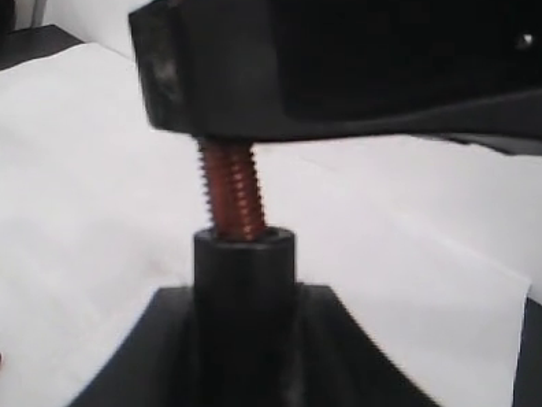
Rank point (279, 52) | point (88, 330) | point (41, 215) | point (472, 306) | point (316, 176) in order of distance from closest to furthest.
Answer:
point (279, 52) → point (88, 330) → point (41, 215) → point (472, 306) → point (316, 176)

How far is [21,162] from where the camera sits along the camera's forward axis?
0.578 meters

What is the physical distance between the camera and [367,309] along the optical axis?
0.594m

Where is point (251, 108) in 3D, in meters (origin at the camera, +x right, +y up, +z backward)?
(-0.003, 0.015, -0.104)

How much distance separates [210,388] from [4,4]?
29.68 inches

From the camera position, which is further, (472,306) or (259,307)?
(472,306)

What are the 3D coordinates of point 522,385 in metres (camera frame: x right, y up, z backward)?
(0.207, -0.149, -0.591)

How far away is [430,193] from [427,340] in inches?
7.06

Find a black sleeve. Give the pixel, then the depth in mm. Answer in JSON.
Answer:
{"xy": [245, 328], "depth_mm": 106}

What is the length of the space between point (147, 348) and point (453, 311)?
57.6 cm

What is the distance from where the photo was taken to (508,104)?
10.7 centimetres

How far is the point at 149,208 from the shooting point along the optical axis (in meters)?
0.591

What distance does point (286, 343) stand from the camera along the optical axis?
11.0cm

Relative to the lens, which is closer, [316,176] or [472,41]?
[472,41]

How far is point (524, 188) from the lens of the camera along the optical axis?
2.204 feet

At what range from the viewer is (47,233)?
52.4 centimetres

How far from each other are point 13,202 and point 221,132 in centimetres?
47.5

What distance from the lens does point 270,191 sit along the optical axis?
0.679 metres
